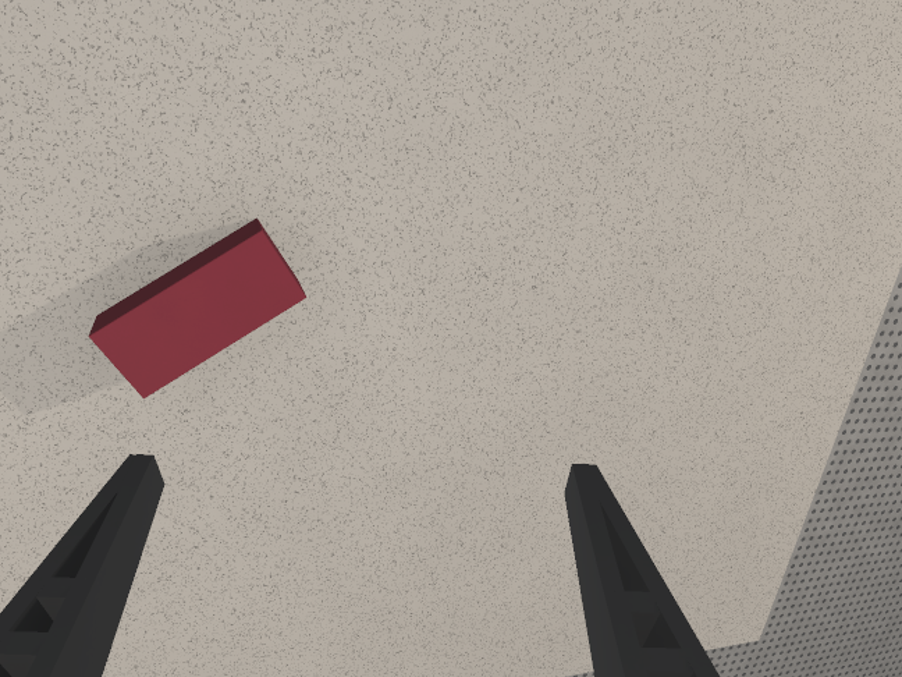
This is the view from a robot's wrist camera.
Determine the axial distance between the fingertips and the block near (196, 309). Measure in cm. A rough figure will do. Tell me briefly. Around 15 cm to go.
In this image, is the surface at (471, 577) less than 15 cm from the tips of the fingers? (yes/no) No
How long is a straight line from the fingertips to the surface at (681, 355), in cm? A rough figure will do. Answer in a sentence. That's about 36 cm.
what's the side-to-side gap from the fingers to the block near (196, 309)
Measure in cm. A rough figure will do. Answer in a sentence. I'd say 9 cm left.
